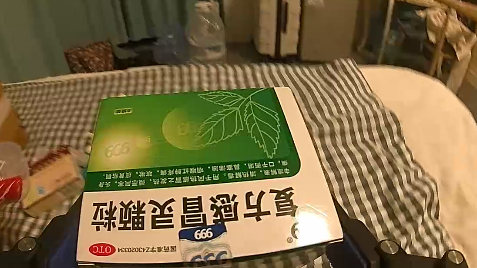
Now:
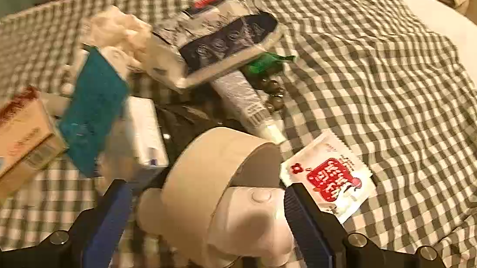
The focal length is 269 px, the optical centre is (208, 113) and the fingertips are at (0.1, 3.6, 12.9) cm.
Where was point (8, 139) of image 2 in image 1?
[48, 176]
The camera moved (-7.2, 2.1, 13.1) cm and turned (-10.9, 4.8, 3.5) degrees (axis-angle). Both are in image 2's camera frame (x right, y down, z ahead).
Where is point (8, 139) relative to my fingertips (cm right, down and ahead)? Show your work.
Match in image 1: (48, 176)
Lens distortion: too large to triangulate
Depth by eye ≈ 18.8 cm
Right of the camera ≈ -17.6 cm
Down from the camera ≈ 2.3 cm
Offset = (right, down, depth) − fingertips = (-17.6, 2.3, 18.8) − (0.1, 3.6, 12.9) = (-17.7, -1.3, 5.9) cm
Between the fingers? no
